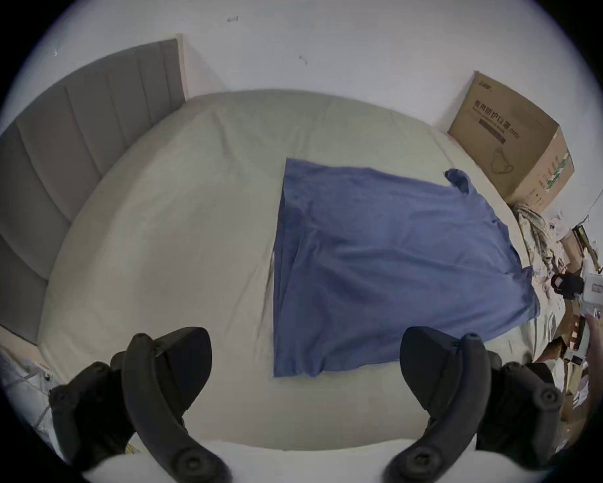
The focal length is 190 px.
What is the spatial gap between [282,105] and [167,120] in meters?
0.44

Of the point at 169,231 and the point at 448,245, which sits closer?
the point at 169,231

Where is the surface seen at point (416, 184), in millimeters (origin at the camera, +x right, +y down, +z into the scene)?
(259, -130, 361)

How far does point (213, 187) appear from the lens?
0.955 ft

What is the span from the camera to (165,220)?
0.808 ft

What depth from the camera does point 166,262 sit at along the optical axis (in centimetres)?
21.1

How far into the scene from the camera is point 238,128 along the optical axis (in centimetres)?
42.0

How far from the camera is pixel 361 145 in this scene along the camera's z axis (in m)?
0.42

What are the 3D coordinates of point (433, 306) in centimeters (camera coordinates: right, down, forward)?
(18.5, 9.0, 21.0)

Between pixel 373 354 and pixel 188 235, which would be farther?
pixel 188 235

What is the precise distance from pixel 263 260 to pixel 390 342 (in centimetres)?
18.4

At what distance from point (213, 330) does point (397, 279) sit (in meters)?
0.24

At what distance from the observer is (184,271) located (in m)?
0.21

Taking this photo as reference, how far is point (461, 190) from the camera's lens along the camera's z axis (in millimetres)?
378

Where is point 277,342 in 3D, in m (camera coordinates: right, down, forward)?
(-0.025, 0.107, 0.178)

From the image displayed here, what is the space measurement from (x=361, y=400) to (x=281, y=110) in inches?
28.30

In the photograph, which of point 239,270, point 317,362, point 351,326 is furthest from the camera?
point 239,270

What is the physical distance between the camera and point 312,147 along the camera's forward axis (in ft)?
1.26

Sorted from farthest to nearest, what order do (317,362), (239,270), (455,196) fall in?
(455,196), (239,270), (317,362)

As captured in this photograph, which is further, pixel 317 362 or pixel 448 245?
pixel 448 245

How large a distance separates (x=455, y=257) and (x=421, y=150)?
1.371ft

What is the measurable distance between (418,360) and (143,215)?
15.37 inches

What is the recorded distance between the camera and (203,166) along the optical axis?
0.32 m
